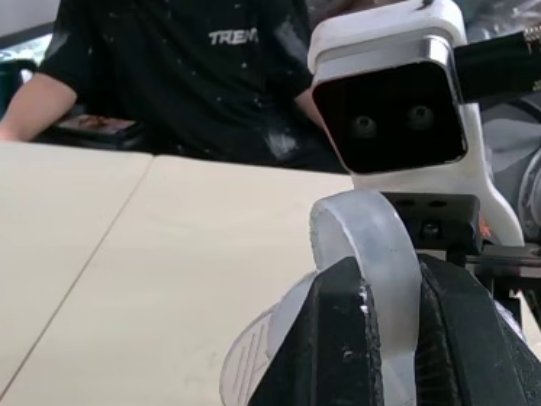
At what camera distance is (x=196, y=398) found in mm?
369

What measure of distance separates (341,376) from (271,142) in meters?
1.020

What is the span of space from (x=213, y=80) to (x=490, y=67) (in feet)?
3.133

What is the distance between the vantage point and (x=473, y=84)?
0.160m

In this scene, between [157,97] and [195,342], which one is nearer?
[195,342]

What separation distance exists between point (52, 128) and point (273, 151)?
0.373m

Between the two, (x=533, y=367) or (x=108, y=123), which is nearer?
(x=533, y=367)

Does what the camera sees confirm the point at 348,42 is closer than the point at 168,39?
Yes

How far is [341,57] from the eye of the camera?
165mm

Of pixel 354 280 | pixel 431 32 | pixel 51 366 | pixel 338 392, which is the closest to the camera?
pixel 338 392

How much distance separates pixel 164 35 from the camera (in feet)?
3.518

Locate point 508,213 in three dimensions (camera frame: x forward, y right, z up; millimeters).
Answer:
(186, 80, -4)

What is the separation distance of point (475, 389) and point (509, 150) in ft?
0.708

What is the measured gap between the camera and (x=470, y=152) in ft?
0.584

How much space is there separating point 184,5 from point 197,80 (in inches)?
5.51

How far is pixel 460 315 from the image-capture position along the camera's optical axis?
7.3cm

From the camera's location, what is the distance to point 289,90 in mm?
1137

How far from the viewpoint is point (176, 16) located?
1075 millimetres

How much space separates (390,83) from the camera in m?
0.159

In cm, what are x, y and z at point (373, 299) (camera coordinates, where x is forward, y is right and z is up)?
(9.1, 1.7, -1.6)

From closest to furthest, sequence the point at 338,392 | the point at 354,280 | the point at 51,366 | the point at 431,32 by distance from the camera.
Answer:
the point at 338,392 → the point at 354,280 → the point at 431,32 → the point at 51,366

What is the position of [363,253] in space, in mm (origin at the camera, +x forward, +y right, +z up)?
(93, 15, -8)
